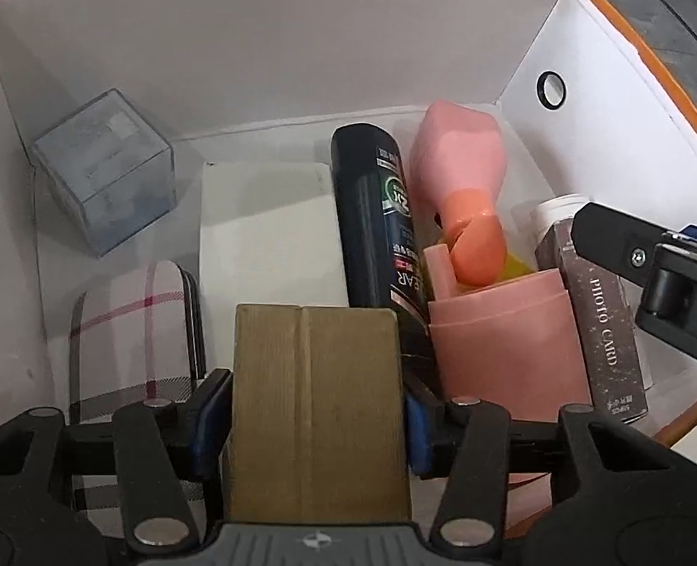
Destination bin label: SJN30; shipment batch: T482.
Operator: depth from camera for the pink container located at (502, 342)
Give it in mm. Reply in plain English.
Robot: The depth is 187 mm.
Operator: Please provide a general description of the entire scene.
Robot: The photograph looks down into a white-walled box with an orange edge that holds an assortment of household items. A black gripper is positioned at the bottom of the view, with its jaws on either side of a brown cardboard box. Around it are other boxes, a plaid case, a dark bottle and several pink objects.
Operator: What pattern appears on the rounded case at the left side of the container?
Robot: A plaid pattern.
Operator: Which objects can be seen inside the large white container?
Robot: The container holds a clear plastic box, a plaid case, a white box, a brown cardboard box, a black bottle, several pink items and a dark box labelled as photo cards.
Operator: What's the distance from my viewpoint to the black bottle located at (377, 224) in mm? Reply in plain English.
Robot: Estimated at 217 mm.
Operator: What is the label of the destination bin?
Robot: The destination bin is labelled SJN30.
